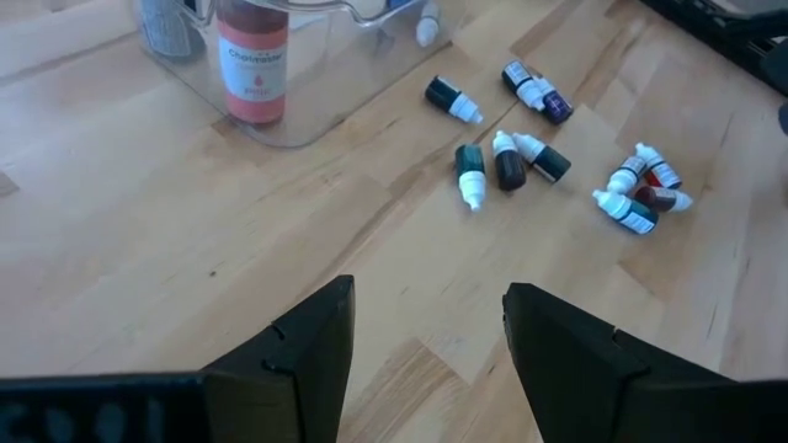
Measure the gap from the fingertips to the pink-labelled bottle at [253, 25]. A rough figure will do. 168 millimeters
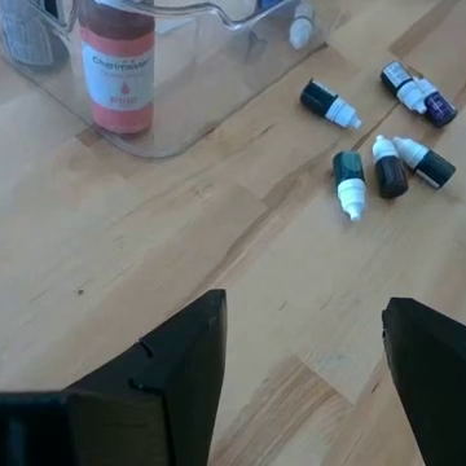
Measure the gap from the fingertips to the pink-labelled bottle at [117, 30]. A rough figure will do. 168 millimeters
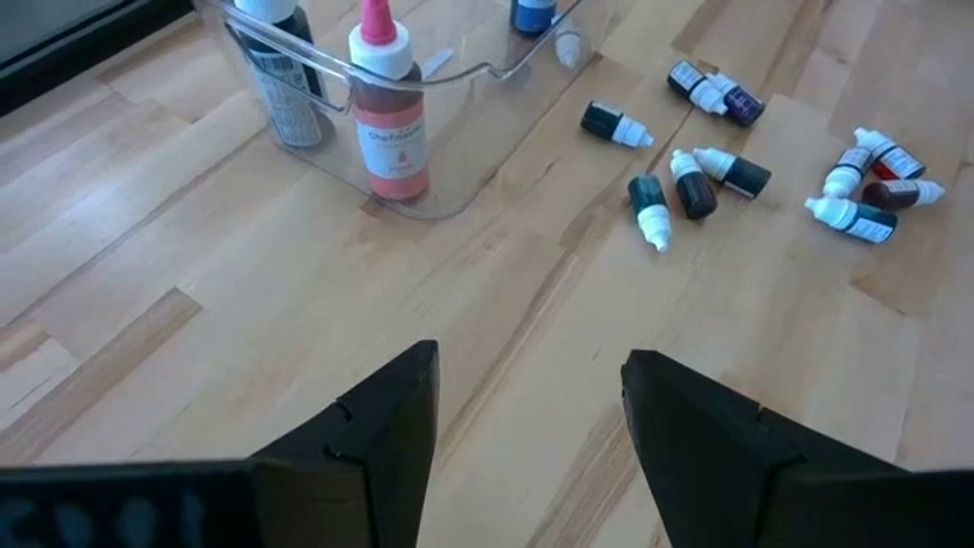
Measure the gap from the fingertips to the white label at [289, 107]. A rough figure will do. 222 millimeters
